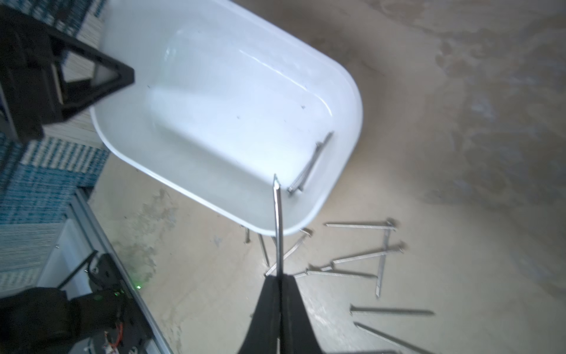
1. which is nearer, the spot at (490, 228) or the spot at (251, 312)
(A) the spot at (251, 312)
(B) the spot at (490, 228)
(B) the spot at (490, 228)
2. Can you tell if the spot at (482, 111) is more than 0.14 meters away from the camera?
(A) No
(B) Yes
(B) Yes
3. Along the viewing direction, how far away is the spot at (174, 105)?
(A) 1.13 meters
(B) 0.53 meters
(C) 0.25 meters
(C) 0.25 meters
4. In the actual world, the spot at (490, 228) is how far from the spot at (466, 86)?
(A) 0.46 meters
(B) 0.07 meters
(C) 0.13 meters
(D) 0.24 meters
(C) 0.13 meters
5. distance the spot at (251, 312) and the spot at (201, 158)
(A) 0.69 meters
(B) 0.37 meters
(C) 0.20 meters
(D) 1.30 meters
(C) 0.20 meters
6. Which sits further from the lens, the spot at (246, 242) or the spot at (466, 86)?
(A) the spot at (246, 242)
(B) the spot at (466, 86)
(A) the spot at (246, 242)
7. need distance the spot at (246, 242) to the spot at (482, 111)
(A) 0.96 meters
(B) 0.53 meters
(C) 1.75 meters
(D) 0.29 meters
(D) 0.29 meters
